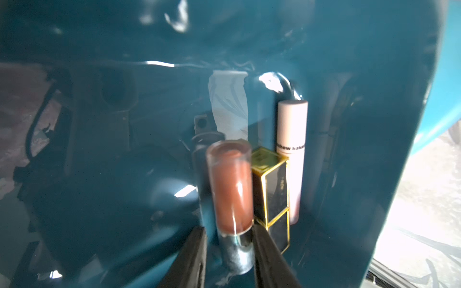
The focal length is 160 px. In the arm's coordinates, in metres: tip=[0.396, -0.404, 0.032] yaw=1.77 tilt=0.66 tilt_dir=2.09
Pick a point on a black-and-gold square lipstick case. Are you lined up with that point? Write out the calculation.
Black-and-gold square lipstick case: at (273, 189)
Where the gripper would land if lowered vertically: (229, 234)
Error right in the picture ≈ 0.027 m
Error up in the picture ≈ 0.022 m
Picture right, in the arm's axes = (cos(yaw), sin(yaw)) = (cos(1.77), sin(1.77)) = (-0.198, 0.980)
Picture up, in the arm's axes = (-sin(yaw), cos(yaw)) = (-0.980, -0.198)
Move = error right × picture right + error up × picture up = 0.027 × (-0.198, 0.980) + 0.022 × (-0.980, -0.198) = (-0.027, 0.022) m
New position = tip + move = (0.396, -0.404) + (-0.027, 0.022) = (0.369, -0.382) m
Length of the move = √((-0.027)² + 0.022²) = 0.035 m
Lined up (within 0.02 m)? 0.035 ≥ 0.02, so no
